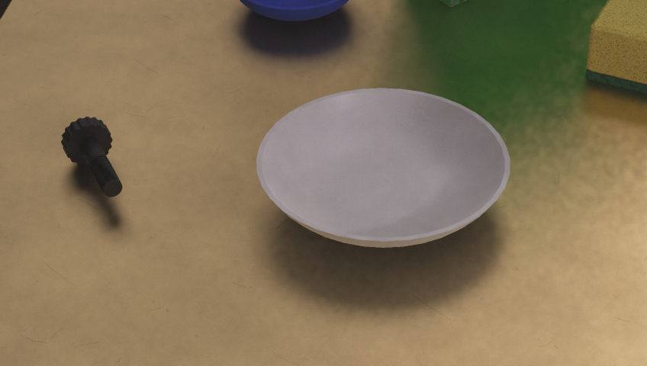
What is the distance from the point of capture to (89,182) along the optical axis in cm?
89.2

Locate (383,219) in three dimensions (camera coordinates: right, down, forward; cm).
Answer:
(3.4, 2.0, 85.5)

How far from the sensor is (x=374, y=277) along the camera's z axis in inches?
32.37

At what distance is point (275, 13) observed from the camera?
3.294 feet

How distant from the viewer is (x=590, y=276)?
0.82 metres

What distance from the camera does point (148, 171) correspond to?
90.0 centimetres

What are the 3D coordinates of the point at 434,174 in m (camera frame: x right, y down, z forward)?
(0.065, -0.005, 0.886)

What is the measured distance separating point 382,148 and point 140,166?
5.69 inches

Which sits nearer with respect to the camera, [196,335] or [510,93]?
[196,335]

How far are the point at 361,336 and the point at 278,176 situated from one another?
12.4 centimetres

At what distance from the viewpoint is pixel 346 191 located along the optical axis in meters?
0.88

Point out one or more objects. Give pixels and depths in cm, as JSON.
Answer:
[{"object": "bolt", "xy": [92, 152], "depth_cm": 88.2}]

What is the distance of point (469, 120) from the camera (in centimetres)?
89.1

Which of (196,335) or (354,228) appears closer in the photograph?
(196,335)

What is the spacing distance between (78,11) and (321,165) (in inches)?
9.83

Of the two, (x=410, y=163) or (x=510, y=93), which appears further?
(x=510, y=93)

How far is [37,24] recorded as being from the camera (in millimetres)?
1030

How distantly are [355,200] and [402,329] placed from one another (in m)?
0.11
